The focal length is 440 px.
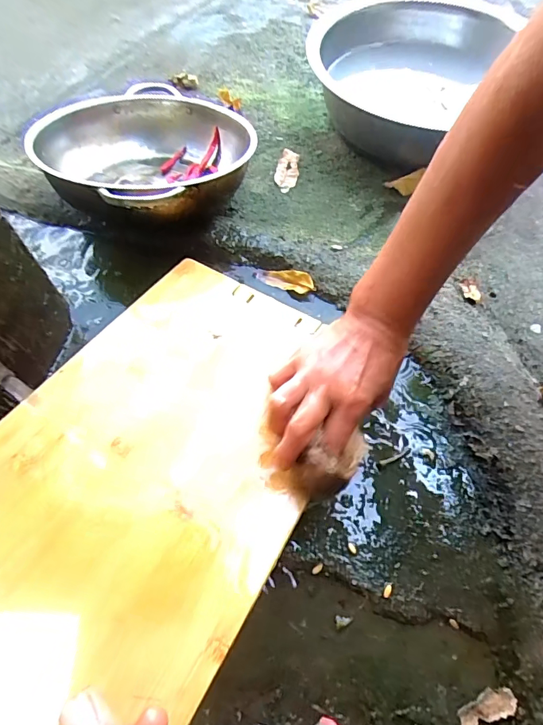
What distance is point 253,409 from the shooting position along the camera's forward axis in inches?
15.91

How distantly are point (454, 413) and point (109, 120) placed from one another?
23.07 inches

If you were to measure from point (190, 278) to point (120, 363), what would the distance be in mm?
135

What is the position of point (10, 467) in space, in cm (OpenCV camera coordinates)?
(-21.1, 8.5, 35.3)

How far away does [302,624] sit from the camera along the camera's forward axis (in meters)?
0.359

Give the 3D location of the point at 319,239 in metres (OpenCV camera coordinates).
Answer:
(0.061, -0.158, 0.558)

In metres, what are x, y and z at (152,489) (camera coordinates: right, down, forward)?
(-0.097, 0.103, 0.355)

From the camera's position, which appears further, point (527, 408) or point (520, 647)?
point (527, 408)

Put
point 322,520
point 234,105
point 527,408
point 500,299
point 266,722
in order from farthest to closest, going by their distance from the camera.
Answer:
1. point 234,105
2. point 500,299
3. point 527,408
4. point 322,520
5. point 266,722

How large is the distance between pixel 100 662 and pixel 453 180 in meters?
0.385

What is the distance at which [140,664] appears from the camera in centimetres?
28.4

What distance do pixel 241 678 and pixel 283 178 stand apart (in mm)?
581

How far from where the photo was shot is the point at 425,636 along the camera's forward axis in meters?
0.357

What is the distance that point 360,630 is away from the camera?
1.174 ft

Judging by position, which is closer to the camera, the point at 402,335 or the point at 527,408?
the point at 402,335

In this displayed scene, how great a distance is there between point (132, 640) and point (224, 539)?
0.089 metres

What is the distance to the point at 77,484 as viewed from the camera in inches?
13.78

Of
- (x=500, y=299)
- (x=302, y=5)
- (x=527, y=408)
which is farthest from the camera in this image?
(x=302, y=5)

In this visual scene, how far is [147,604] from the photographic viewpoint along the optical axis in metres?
0.305

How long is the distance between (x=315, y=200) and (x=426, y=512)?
1.389ft

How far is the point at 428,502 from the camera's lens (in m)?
0.406

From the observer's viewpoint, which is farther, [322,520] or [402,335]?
[322,520]

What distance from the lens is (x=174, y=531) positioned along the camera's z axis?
0.338 meters
